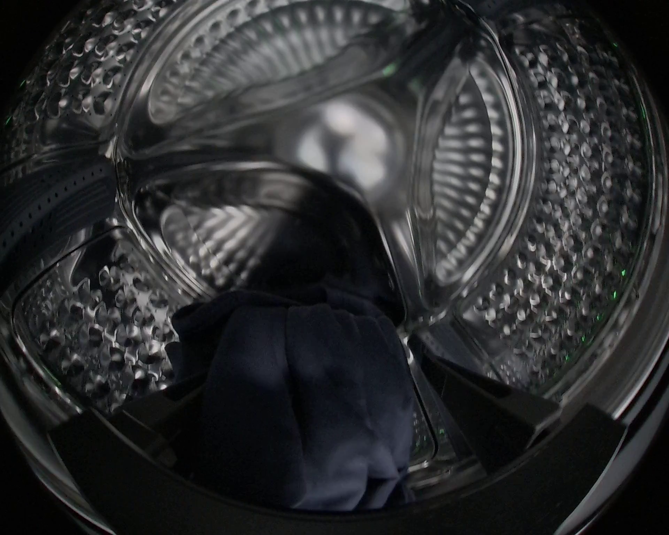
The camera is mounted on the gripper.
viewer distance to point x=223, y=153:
11.5cm
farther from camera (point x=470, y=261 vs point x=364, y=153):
point x=470, y=261
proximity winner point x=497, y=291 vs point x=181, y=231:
point x=181, y=231
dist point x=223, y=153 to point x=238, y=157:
1.4cm
